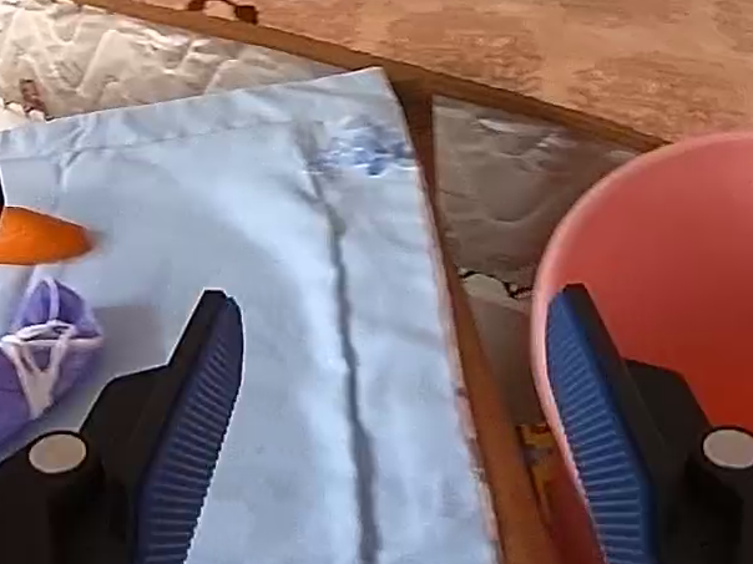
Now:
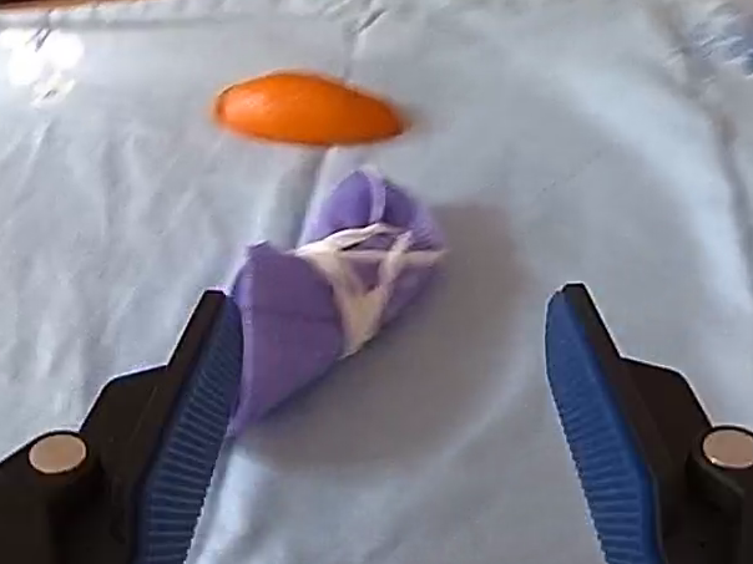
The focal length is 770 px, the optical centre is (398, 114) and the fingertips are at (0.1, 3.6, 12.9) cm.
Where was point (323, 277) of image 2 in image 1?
[10, 360]
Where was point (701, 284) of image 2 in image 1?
[303, 352]
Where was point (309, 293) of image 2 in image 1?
[1, 371]
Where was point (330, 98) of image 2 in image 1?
[38, 226]
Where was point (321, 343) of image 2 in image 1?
[11, 408]
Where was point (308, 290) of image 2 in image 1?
[0, 369]
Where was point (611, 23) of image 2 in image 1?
[258, 145]
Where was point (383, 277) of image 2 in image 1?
[53, 359]
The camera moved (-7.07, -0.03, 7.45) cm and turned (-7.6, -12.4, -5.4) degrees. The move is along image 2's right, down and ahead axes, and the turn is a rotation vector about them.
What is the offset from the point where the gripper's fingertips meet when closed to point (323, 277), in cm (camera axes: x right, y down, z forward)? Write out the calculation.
Same point in image 1: (10, 360)
Lens distortion: too large to triangulate
Depth ≈ 19.8 cm
Right of the camera = (x - centre x) × depth / focal length = (323 - 398) × 19.8 / 770 = -1.9 cm
Down from the camera = (y - centre y) × depth / focal length = (277 - 114) × 19.8 / 770 = 4.2 cm
Offset = (right, down, depth) - fingertips = (-1.9, 4.2, 19.8) - (0.1, 3.6, 12.9) = (-2.0, 0.6, 6.9) cm
Between the fingers? no
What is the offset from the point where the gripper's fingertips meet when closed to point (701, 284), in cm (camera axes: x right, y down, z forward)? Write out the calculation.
Same point in image 1: (303, 352)
Lens distortion: too large to triangulate
Depth ≈ 21.0 cm
Right of the camera ≈ 8.9 cm
Down from the camera ≈ 5.0 cm
Offset = (right, down, depth) - fingertips = (8.9, 5.0, 21.0) - (0.1, 3.6, 12.9) = (8.8, 1.4, 8.1) cm
Between the fingers? no
